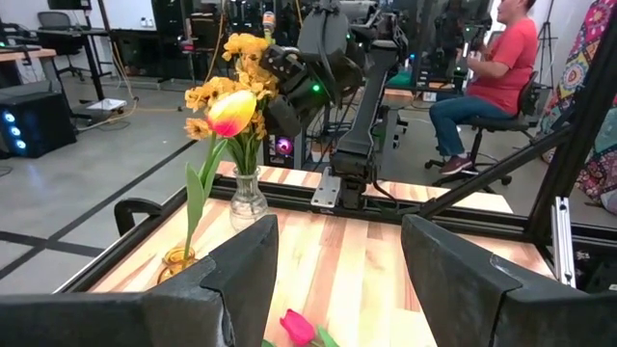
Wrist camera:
**Question:** For someone opposite the camera, to bring the green leaf at [196, 199] closer to the red tulip at [301, 331], should I say move it to your left or right?
**Answer:** left

**Question:** If this photo were printed on thin paper and viewed from the back against a light, which side would the green leaf at [196, 199] be on, right or left?
**Answer:** right

